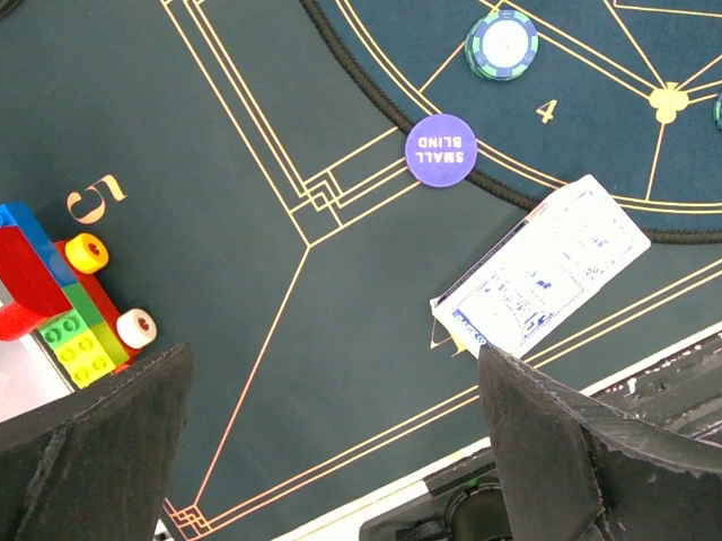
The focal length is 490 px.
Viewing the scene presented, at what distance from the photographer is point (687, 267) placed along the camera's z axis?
0.332 metres

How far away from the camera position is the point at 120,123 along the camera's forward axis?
341 millimetres

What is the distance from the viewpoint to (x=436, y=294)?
347 mm

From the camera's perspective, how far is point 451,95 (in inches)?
12.58

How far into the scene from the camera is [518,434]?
0.366ft

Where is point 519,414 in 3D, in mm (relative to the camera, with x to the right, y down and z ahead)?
(37, 33, 111)

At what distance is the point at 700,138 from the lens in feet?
1.028

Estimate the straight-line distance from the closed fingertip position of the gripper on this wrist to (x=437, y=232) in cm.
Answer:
20.7

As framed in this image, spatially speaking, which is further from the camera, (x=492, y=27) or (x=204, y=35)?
(x=204, y=35)

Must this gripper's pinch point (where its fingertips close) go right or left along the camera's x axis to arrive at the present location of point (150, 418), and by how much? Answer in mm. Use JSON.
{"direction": "left", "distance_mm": 43}

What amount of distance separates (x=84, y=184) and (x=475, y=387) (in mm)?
323

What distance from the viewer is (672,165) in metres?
0.317

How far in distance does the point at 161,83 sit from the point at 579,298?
31.9 centimetres

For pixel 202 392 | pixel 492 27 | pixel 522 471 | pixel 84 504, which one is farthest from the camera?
pixel 202 392

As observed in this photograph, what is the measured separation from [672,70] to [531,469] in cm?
31.2

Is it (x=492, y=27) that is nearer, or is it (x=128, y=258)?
(x=492, y=27)

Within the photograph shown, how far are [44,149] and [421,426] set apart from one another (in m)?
0.344

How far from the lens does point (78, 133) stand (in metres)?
0.345

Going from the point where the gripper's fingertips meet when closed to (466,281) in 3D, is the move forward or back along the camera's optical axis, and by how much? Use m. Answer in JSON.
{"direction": "forward", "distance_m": 0.177}

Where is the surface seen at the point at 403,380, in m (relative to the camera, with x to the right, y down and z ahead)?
(0.031, 0.082, 0.360)

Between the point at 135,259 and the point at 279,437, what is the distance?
0.173 m

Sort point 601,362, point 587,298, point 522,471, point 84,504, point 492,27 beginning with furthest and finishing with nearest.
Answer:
point 601,362
point 587,298
point 492,27
point 522,471
point 84,504

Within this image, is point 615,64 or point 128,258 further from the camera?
point 128,258

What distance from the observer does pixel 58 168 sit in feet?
1.148

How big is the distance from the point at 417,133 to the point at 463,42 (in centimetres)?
6.5

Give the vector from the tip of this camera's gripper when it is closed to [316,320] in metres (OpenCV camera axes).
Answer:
(-0.025, 0.011, 0.209)

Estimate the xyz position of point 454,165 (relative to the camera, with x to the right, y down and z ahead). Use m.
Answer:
(0.062, -0.070, 0.321)
